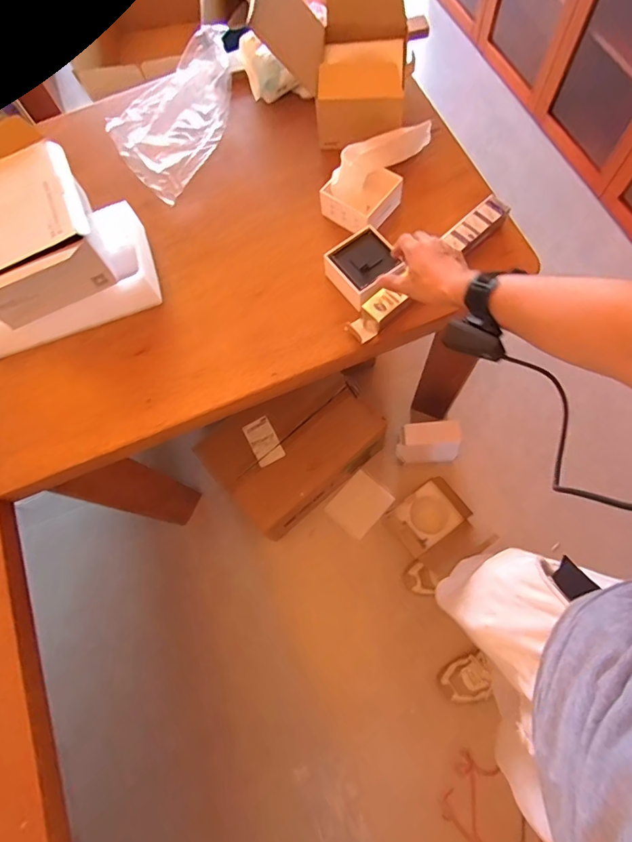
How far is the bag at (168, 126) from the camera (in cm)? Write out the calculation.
Opposite edges: (227, 28), (113, 143)
Actual size ≈ 30.8 cm
Apparent size = √((227 − 113)² + (143 − 28)²) = 162 px
Focal length ≈ 450 px
Depth = focal length × actual size / apparent size = 450 × 30.8 / 162 = 85.6 cm
